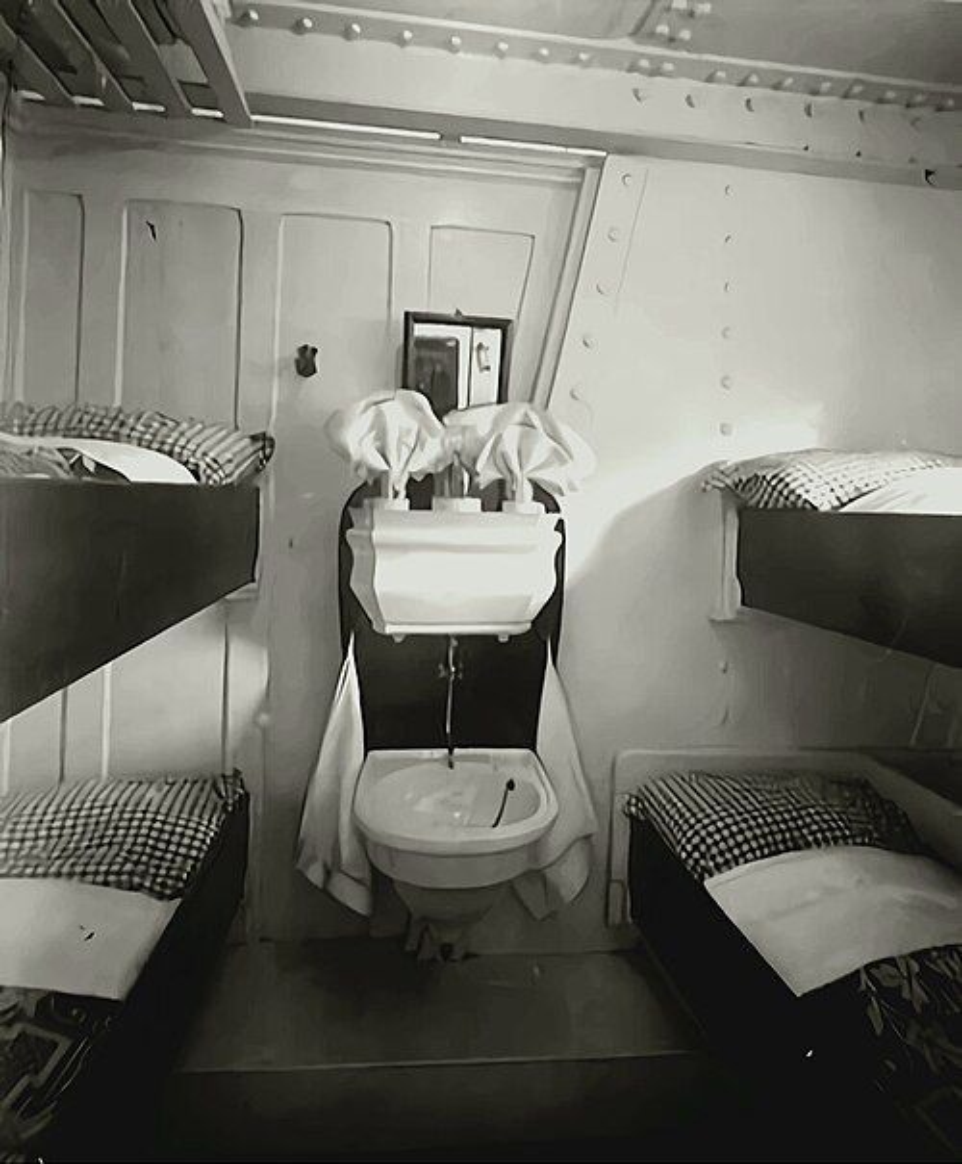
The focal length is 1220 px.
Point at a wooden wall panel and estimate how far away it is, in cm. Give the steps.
Pixel: (181, 308)
Edge pixels: (181, 202), (183, 414)
Apparent size = sqrt((183 - 181)^2 + (414 - 202)^2) = 212 px
Physical size: about 39.7 cm
Distance from the camera = focal length * physical size / apparent size = 1220 * 39.7 / 212 = 228.5 cm
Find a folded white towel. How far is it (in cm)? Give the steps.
Pixel: (337, 803)
Edge pixels: (335, 897), (351, 639)
Apparent size = sqrt((351 - 335)^2 + (897 - 639)^2) = 258 px
Physical size: about 50.8 cm
Distance from the camera = focal length * physical size / apparent size = 1220 * 50.8 / 258 = 240.2 cm
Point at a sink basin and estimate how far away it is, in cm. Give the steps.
Pixel: (453, 814)
Edge pixels: (354, 816), (556, 812)
Apparent size = sqrt((556 - 354)^2 + (816 - 812)^2) = 202 px
Physical size: about 40.0 cm
Distance from the camera = focal length * physical size / apparent size = 1220 * 40.0 / 202 = 241.6 cm
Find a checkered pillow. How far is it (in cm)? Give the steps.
Pixel: (764, 814)
Edge pixels: (626, 810), (911, 822)
Apparent size = sqrt((911 - 626)^2 + (822 - 810)^2) = 285 px
Physical size: about 56.5 cm
Distance from the camera = focal length * physical size / apparent size = 1220 * 56.5 / 285 = 241.9 cm
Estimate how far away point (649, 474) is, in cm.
246.7
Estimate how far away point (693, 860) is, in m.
2.405
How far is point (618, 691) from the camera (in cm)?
247.4
